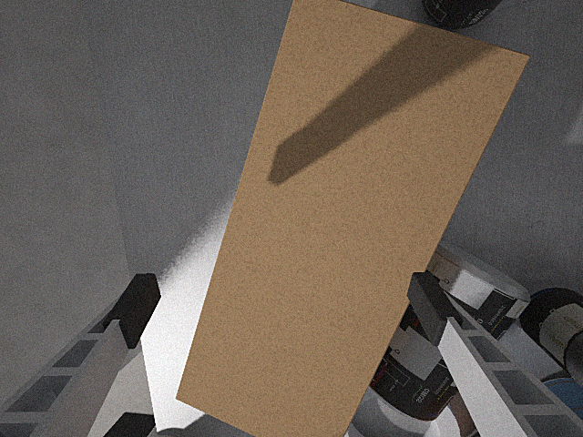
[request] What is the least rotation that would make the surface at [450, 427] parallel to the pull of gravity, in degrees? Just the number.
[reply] 90
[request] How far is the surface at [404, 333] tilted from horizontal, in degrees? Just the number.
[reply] 39
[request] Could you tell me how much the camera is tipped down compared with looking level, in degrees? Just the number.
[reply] 75
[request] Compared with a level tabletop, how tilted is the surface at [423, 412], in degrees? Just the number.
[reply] 18
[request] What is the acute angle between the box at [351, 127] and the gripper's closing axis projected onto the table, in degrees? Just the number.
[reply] 71
